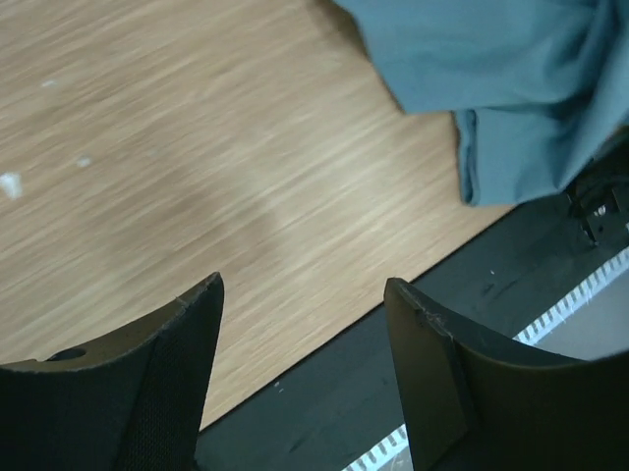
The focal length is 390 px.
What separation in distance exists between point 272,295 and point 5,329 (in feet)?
0.60

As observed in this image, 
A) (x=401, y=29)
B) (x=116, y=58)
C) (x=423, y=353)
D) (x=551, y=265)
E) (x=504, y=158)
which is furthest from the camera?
(x=551, y=265)

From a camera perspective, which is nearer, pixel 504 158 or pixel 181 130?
pixel 181 130

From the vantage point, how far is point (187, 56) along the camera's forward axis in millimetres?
271

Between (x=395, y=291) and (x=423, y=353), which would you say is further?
(x=395, y=291)

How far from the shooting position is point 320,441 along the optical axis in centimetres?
32.1

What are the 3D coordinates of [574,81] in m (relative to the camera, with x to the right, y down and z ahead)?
(0.224, -0.135, 0.329)

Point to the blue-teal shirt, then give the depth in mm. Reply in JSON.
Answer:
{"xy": [491, 88], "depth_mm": 330}

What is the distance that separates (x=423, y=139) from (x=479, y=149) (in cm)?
5.3

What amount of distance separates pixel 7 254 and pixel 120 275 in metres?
0.07

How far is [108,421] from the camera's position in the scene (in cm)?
6.3

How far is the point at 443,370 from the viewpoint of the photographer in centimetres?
8.6

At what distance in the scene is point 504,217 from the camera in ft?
1.17

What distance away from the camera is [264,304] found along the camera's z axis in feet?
0.99

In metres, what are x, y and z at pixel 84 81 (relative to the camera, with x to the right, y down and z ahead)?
(-0.155, -0.104, 0.255)

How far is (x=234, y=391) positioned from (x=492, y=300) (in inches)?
9.53

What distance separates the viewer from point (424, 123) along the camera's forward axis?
325 mm

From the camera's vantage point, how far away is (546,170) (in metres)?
0.35
